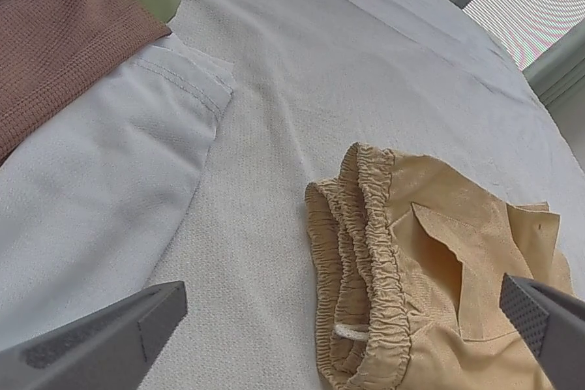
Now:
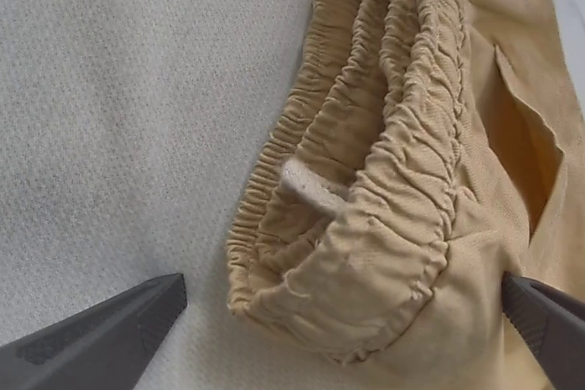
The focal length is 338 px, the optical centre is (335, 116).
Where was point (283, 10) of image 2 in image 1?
[296, 243]
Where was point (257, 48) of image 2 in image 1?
[294, 271]
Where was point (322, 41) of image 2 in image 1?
[321, 254]
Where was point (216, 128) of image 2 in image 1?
[293, 318]
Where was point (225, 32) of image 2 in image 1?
[278, 270]
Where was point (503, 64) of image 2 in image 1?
[420, 213]
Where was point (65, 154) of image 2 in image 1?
[244, 357]
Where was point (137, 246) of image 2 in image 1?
[285, 380]
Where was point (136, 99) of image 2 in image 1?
[259, 321]
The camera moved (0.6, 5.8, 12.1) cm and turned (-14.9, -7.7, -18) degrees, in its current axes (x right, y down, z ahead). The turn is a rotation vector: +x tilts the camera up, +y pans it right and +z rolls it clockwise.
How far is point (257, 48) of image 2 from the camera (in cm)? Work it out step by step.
In image 1: (294, 271)
Lens distortion: too large to triangulate
Estimated depth: about 10.8 cm
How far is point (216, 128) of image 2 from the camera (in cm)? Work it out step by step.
In image 1: (293, 318)
Lens distortion: too large to triangulate
Estimated depth: about 9.3 cm
